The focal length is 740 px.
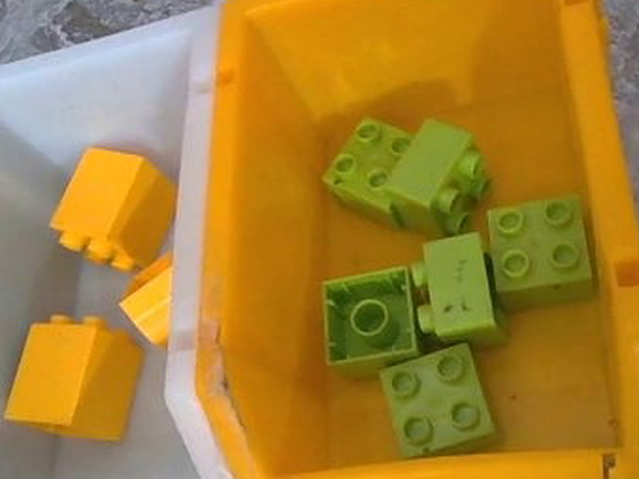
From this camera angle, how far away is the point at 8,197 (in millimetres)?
311

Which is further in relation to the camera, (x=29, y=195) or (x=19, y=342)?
(x=29, y=195)

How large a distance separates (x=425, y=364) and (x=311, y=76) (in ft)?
0.387

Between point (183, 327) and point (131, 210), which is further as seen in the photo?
point (131, 210)

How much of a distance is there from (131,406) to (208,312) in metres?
0.109

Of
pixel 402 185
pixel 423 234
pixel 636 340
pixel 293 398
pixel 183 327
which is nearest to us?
pixel 636 340

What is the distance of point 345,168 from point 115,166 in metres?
0.099

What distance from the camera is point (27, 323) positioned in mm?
306

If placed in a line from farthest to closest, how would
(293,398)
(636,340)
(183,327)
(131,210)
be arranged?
(131,210), (293,398), (183,327), (636,340)

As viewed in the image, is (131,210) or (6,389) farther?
(131,210)

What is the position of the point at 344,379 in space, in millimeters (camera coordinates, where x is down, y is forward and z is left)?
(52, 268, -9)

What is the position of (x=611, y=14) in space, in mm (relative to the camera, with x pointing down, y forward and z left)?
(-91, 298, -119)

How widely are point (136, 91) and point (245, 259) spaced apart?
0.342ft

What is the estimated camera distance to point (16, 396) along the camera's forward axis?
282mm

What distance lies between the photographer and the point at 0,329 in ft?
0.958

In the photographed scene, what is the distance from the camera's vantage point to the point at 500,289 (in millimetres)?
242

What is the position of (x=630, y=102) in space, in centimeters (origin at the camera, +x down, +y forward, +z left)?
(-5.2, 27.8, -11.9)

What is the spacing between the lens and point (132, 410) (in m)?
0.300

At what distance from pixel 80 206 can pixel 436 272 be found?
0.157 m

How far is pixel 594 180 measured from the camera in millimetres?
187

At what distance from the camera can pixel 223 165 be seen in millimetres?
233

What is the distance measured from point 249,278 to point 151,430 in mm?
104

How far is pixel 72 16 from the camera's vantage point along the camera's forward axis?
1.404ft
